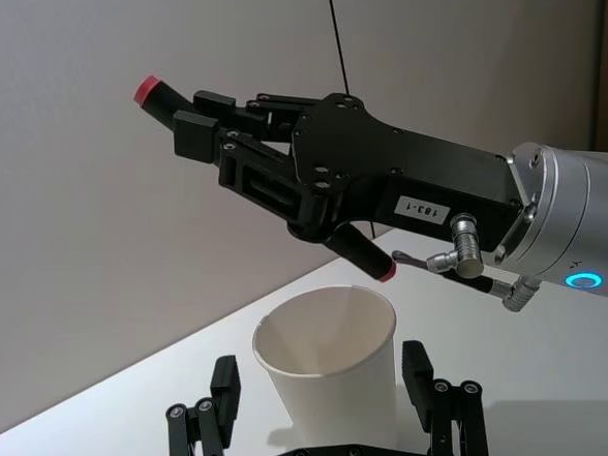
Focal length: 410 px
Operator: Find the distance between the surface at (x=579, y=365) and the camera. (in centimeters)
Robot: 32.3
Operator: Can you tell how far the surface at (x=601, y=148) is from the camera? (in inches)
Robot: 31.4
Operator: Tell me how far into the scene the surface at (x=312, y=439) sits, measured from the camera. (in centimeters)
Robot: 24.8
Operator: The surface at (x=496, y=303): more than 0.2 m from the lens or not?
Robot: Yes.
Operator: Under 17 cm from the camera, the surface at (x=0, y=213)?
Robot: No.
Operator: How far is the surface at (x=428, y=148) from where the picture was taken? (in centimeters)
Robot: 17.5
